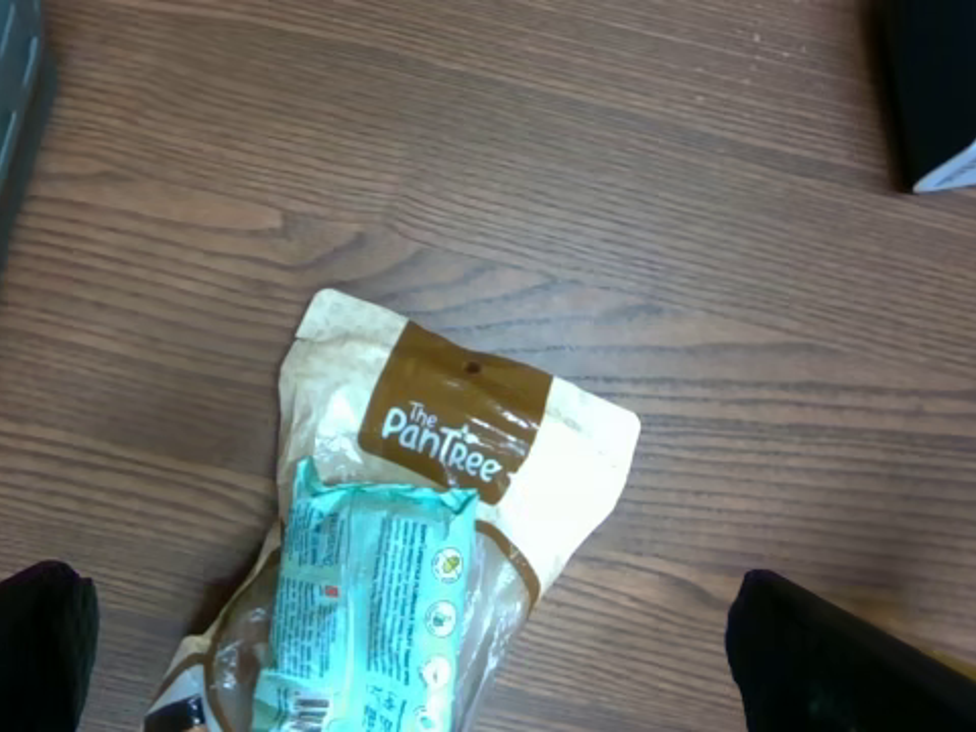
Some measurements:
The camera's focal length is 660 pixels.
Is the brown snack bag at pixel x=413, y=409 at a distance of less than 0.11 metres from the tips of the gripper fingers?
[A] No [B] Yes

A

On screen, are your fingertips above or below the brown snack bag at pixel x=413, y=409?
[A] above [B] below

B

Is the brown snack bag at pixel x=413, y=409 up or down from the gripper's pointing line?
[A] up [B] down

B

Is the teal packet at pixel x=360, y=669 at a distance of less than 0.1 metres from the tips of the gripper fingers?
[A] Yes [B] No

B

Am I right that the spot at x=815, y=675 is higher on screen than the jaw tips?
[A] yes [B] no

B

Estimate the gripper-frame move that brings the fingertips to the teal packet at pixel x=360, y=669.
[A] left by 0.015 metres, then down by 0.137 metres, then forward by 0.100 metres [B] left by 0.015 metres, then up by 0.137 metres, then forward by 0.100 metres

A

